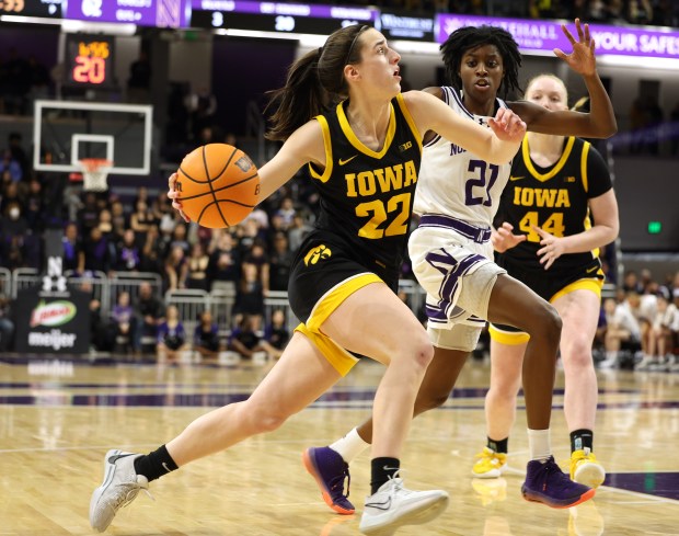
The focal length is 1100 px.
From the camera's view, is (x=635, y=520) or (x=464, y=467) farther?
(x=464, y=467)

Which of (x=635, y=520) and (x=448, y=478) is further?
(x=448, y=478)

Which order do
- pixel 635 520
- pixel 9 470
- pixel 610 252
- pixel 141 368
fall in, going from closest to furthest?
pixel 635 520, pixel 9 470, pixel 141 368, pixel 610 252

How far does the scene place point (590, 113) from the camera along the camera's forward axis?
16.4 ft

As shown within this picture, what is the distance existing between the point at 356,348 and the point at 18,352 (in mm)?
13521

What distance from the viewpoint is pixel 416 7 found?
2400 cm

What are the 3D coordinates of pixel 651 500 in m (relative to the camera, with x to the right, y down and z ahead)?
(1.51, 1.12, 5.34)

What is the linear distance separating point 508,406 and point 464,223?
4.29 ft

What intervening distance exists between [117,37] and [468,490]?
15.7m

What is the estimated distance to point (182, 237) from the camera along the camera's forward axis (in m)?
18.5

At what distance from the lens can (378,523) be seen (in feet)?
12.5

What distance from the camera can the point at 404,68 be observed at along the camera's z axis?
1154 inches

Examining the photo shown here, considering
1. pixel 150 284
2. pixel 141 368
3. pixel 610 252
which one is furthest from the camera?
pixel 610 252

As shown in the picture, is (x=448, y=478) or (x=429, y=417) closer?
(x=448, y=478)

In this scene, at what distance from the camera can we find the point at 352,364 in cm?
434

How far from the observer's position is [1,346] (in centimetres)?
1669

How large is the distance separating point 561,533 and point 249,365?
11.4m

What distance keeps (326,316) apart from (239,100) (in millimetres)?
26317

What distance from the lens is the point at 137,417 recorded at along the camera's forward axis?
8.70 m

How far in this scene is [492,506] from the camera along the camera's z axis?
5145mm

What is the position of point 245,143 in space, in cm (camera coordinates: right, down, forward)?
(-221, -295, 2605)

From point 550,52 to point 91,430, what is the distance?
18.0 metres

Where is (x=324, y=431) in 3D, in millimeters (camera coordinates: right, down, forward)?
(-107, 1177, 7945)
